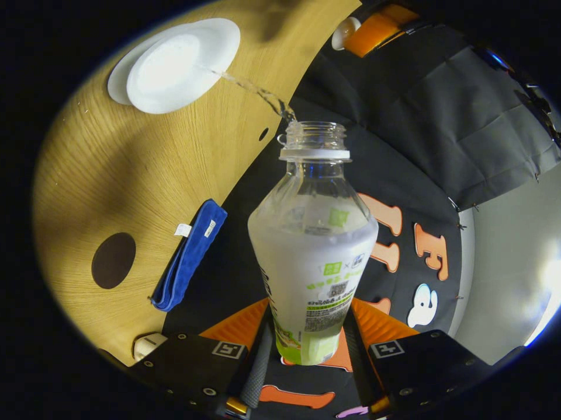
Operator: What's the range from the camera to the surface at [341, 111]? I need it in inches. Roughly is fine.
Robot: 28
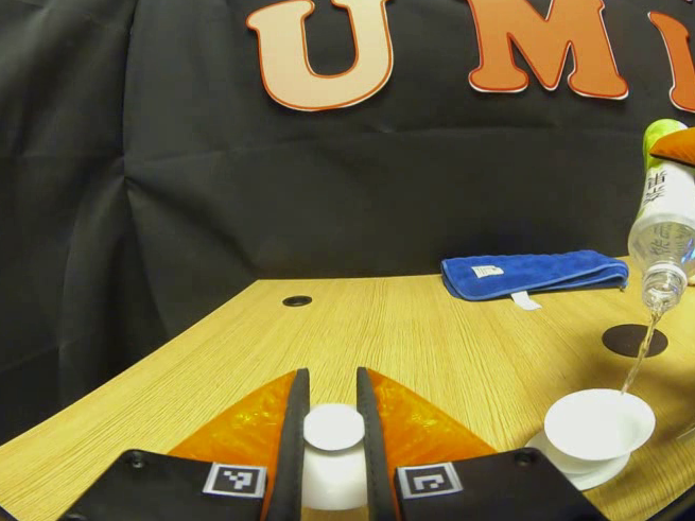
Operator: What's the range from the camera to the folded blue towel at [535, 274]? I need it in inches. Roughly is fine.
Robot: 22
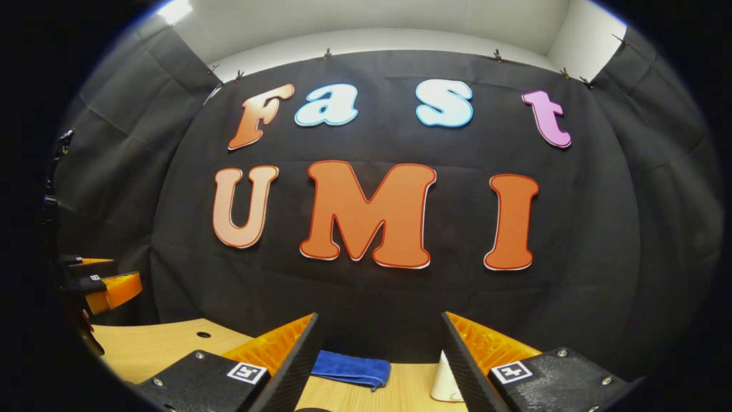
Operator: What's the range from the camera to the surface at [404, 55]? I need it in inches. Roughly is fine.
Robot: 30
